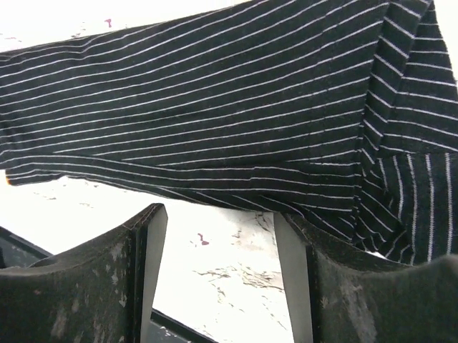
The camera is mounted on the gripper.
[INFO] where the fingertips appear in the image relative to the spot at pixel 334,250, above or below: above
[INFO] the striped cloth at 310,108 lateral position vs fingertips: right 1.5 inches
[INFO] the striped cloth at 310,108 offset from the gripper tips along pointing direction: 0.5 inches
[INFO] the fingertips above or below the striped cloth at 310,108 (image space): below
